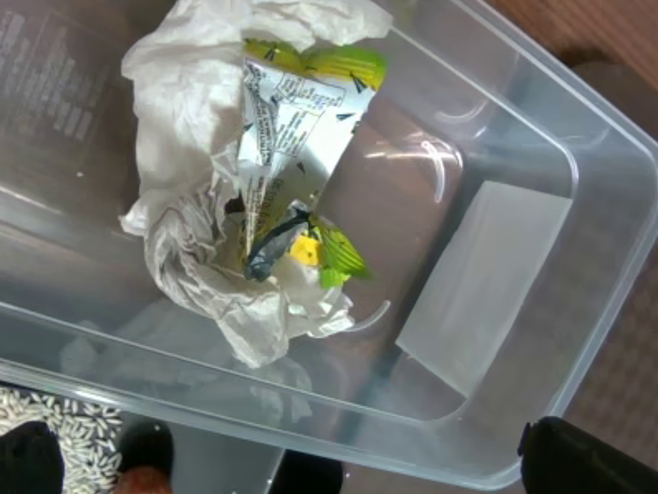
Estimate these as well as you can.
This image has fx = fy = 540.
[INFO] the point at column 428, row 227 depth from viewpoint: 27 centimeters.
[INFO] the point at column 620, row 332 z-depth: 35 centimeters.
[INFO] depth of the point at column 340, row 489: 24 centimeters.
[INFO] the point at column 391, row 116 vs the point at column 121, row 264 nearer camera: The point at column 121, row 264.
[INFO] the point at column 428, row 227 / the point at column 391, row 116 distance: 6 centimeters.
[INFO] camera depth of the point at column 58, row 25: 19 centimeters.
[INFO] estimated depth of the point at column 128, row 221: 20 centimeters.
